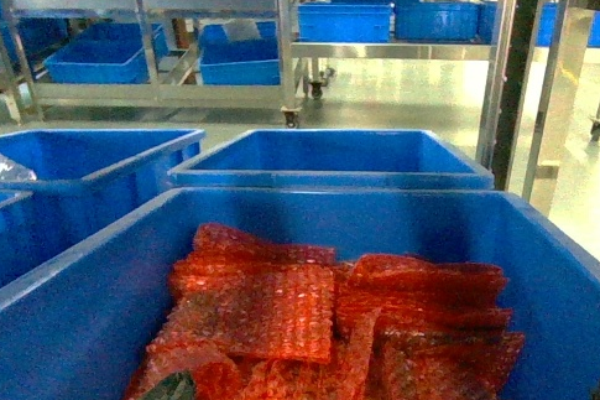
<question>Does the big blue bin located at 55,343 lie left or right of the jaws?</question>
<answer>Left.</answer>
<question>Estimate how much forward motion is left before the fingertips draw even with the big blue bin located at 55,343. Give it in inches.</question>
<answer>Around 6.0in.</answer>
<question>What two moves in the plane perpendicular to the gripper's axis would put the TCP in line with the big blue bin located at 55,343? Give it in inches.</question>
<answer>7.1in left, then 4.4in down.</answer>
